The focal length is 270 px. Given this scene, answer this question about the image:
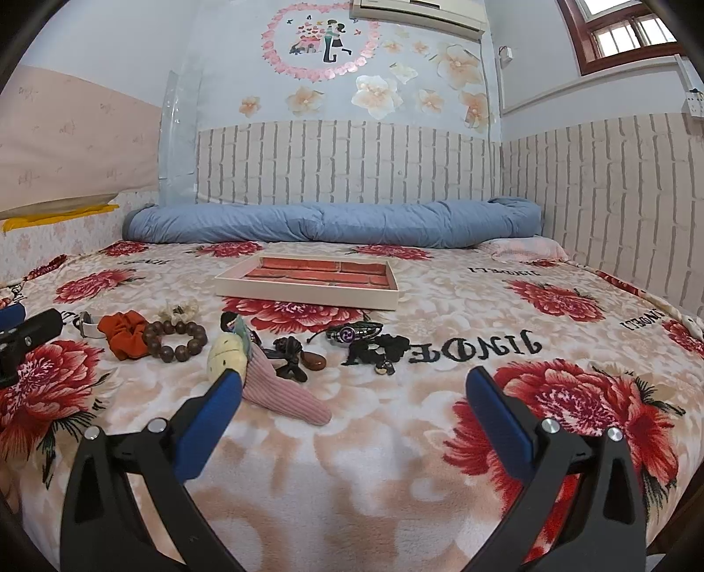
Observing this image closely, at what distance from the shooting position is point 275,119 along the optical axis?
4.089ft

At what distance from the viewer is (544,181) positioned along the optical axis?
3.293 feet

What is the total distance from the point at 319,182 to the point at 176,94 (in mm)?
1136

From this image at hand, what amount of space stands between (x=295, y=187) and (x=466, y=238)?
3.004 feet

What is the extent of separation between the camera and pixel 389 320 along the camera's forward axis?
0.41m

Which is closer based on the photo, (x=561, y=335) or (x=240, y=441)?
(x=240, y=441)

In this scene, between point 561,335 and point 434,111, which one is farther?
point 434,111

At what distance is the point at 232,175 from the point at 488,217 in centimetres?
132.7

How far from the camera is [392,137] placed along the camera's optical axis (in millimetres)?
1317

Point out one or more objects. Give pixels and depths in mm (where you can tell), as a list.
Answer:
- black bracelet (352, 332)
- pineapple clip (229, 352): 206 mm
- tray (308, 291): 442 mm

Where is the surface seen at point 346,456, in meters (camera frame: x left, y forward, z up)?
(0.005, 0.161, -0.116)

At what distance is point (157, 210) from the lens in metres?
1.03

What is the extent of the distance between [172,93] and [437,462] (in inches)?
77.06

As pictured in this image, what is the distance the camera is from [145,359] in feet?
0.80

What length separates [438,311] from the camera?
0.44 metres

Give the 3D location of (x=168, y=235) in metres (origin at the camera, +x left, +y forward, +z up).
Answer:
(0.812, 0.979, 0.234)

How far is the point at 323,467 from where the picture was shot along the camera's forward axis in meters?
0.15

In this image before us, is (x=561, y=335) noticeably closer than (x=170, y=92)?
Yes
